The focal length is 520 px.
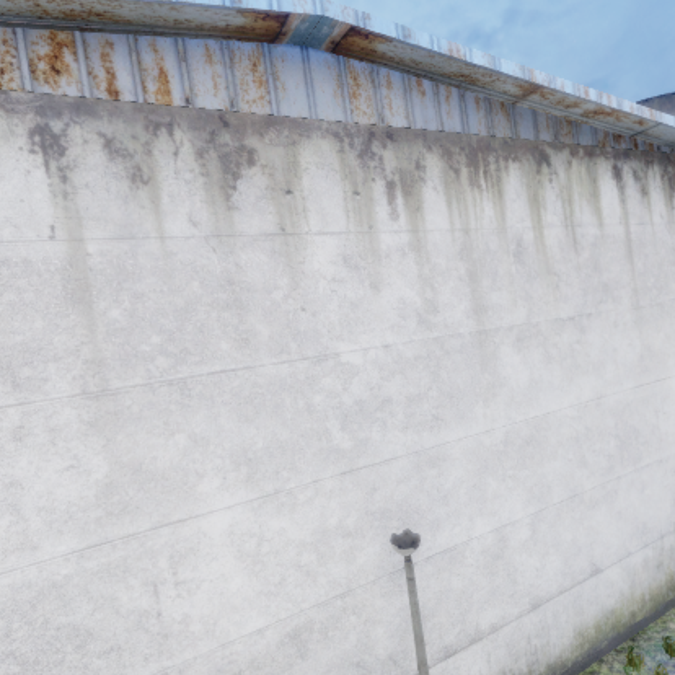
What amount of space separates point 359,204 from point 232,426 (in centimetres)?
292

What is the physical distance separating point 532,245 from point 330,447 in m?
4.18

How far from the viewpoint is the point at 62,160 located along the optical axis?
5.07 meters

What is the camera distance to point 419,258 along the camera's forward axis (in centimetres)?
657

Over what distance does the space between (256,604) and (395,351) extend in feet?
10.2

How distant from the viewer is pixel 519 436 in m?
7.11

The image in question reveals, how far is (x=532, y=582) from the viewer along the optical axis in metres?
7.08

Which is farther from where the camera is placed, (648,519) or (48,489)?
(648,519)

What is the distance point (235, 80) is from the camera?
5.74 meters

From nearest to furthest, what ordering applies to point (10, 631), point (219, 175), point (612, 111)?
point (10, 631) < point (219, 175) < point (612, 111)

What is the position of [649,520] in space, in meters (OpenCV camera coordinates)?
(5.31, 3.12, 8.20)

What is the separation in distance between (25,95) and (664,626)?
1103cm

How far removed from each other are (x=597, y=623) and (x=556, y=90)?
7.96 meters

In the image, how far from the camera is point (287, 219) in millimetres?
5890

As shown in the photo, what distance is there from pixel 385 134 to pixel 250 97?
5.45ft

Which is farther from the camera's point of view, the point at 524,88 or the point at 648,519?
the point at 648,519

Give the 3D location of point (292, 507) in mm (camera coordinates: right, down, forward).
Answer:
(-448, 1845, 5751)

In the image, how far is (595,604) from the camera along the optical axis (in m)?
7.58

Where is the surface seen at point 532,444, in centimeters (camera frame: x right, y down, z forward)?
(283, 154, 720)

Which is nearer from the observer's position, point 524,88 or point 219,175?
point 219,175

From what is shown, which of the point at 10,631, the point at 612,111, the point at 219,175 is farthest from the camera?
the point at 612,111

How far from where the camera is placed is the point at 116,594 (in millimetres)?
5058

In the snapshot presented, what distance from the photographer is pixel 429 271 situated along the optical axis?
6.62 meters
